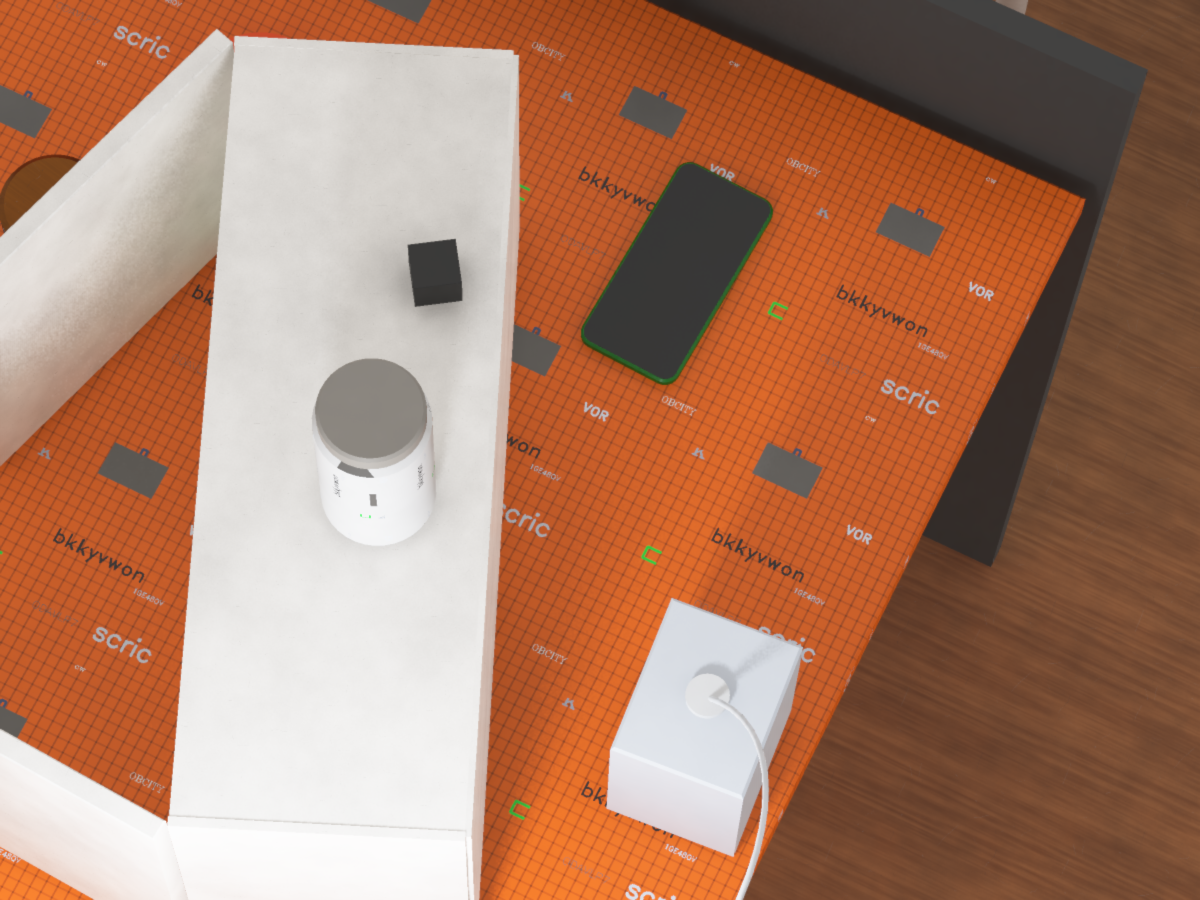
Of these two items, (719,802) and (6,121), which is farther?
(6,121)

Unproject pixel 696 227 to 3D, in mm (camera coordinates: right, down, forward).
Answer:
(67, -154, 3079)

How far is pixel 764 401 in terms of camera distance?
3045 mm

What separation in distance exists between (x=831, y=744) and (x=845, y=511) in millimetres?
839

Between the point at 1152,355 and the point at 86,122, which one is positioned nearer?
the point at 86,122

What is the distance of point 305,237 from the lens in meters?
2.778

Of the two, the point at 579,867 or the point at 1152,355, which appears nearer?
the point at 579,867

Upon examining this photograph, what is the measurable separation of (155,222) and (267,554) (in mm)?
326

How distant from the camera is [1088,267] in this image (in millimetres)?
3986

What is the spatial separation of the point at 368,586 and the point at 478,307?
7.63 inches

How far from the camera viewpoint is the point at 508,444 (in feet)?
9.945

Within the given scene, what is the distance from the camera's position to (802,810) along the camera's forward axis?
380.9 centimetres

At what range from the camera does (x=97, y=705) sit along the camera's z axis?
9.722ft

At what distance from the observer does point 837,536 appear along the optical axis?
3.012 m

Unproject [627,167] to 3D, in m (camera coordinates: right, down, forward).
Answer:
(0.019, -0.197, 3.103)

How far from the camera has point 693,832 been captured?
2915mm

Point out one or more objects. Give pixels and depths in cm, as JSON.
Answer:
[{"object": "jar", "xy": [374, 451], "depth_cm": 257.3}, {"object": "block", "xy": [435, 272], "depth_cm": 273.9}]

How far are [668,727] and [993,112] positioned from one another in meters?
0.542
